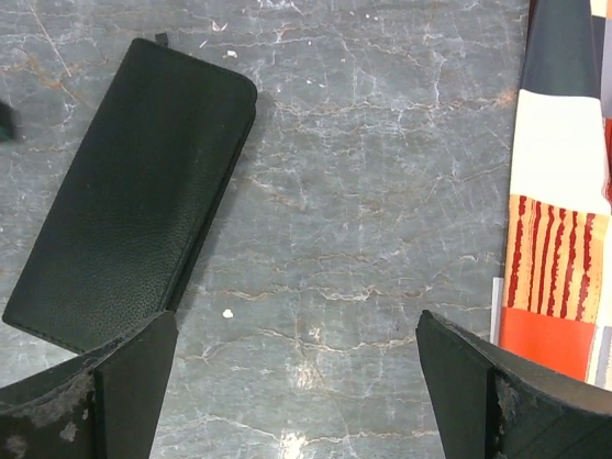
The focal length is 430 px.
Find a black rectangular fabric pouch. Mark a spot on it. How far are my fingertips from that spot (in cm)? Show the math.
Where the fingertips would meet: pixel (296, 322), depth ≈ 14.9 cm
Black rectangular fabric pouch: pixel (112, 258), depth ≈ 29.2 cm
Forward = object depth - fingertip depth = 29.2 - 14.9 = 14.3 cm
Right of the fingertips ≈ -12.7 cm
Down from the fingertips ≈ -2.3 cm
Total distance = √(forward² + right² + down²) = √(14.3² + (-12.7)² + (-2.3)²) = 19.3 cm
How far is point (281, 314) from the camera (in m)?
0.326
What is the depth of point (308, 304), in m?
0.328
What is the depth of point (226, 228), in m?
0.326
